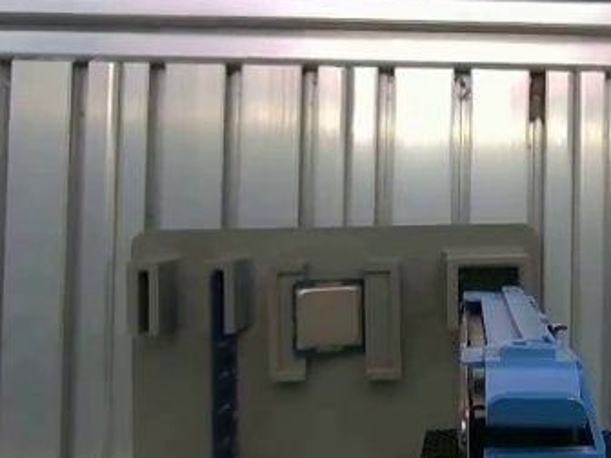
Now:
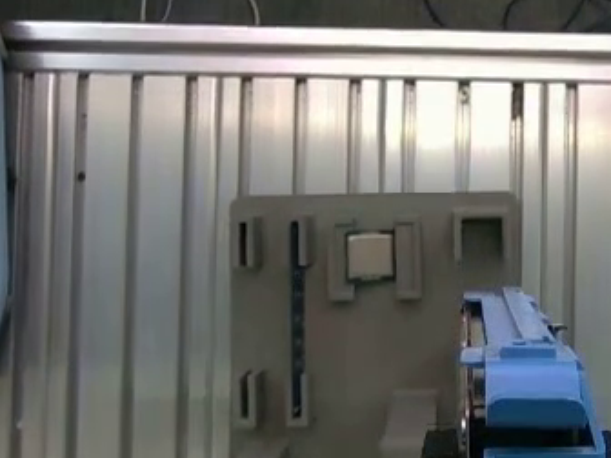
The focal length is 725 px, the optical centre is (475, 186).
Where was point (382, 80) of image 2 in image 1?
[348, 68]
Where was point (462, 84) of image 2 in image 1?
[460, 73]
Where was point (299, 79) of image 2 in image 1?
[230, 65]
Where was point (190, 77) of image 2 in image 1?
[77, 62]
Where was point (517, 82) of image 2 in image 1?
[536, 70]
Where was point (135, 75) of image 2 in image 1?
[0, 59]
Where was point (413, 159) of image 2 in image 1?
[391, 179]
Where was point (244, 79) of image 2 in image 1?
[154, 65]
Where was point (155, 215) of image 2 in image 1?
[28, 257]
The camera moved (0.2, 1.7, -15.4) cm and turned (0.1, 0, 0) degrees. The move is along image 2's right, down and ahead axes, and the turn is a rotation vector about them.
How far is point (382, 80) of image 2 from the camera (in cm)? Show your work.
Match in image 1: (348, 68)
Lens distortion: small
Without the rotation = (348, 68) rotated by (-0.1, 0, 0) degrees = (348, 69)
Disparity in x = 348 - 382 = -34 px
Pixels from centre = 348 - 475 = -127 px
Depth = (focal length * move right - pixels from centre * move ahead) / disparity = (725 * 0.2 - (-127) * (-15.4)) / (-34) = (145 - 1955.8) / (-34) = -1810.8 / (-34) = 53.3 cm
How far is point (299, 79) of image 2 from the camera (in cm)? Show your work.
Match in image 1: (230, 65)
Lens distortion: small
Without the rotation = (230, 65) rotated by (-0.1, 0, 0) degrees = (230, 66)
Disparity in x = 230 - 299 = -69 px
Pixels from centre = 230 - 475 = -245 px
Depth = (focal length * move right - pixels from centre * move ahead) / disparity = (725 * 0.2 - (-245) * (-15.4)) / (-69) = (145 - 3773) / (-69) = -3628 / (-69) = 52.6 cm
